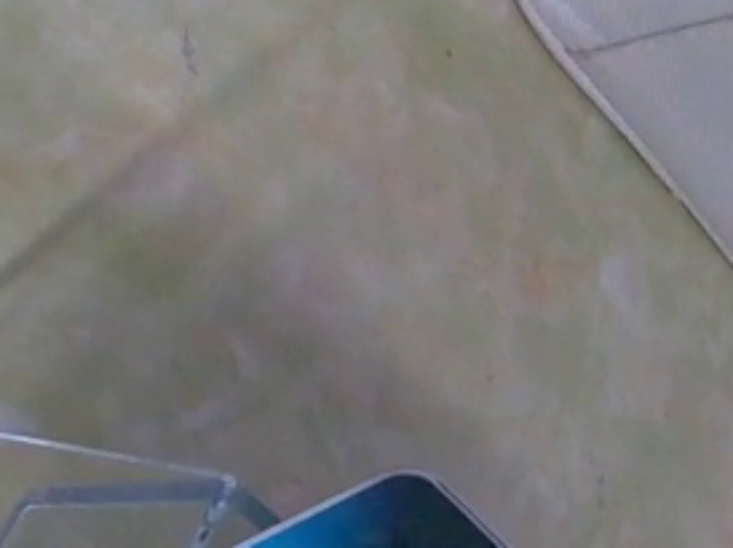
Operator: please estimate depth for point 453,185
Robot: About 28.2 centimeters.
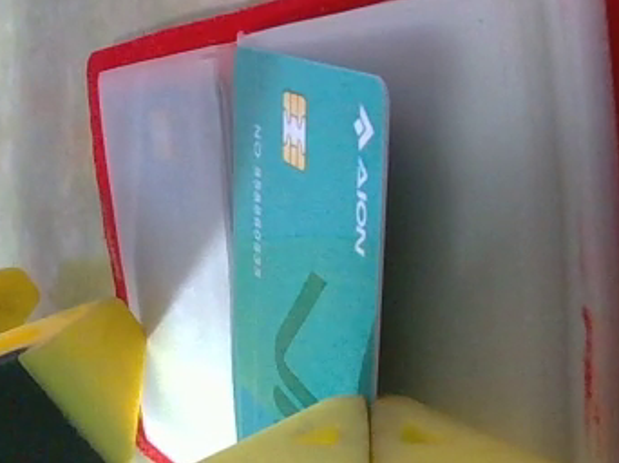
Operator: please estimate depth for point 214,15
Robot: About 14.6 centimeters.
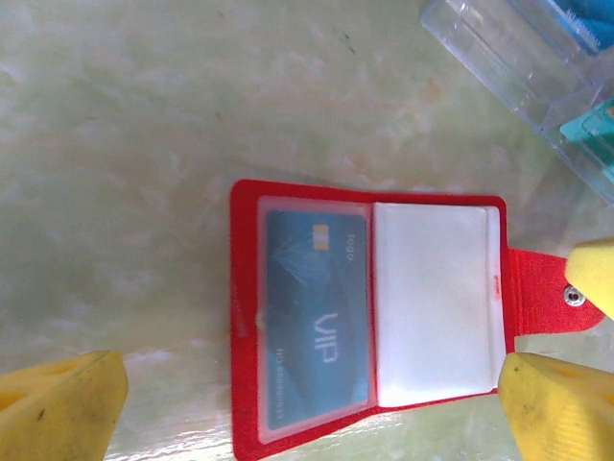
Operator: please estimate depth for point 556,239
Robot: About 22.9 centimeters.
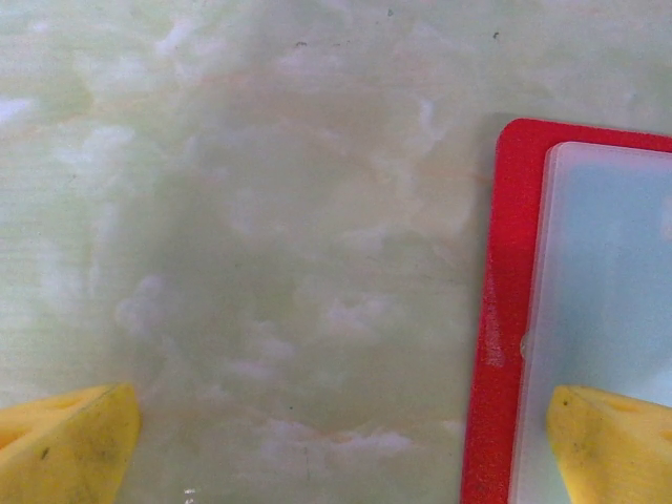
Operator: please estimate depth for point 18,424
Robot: About 7.2 centimeters.
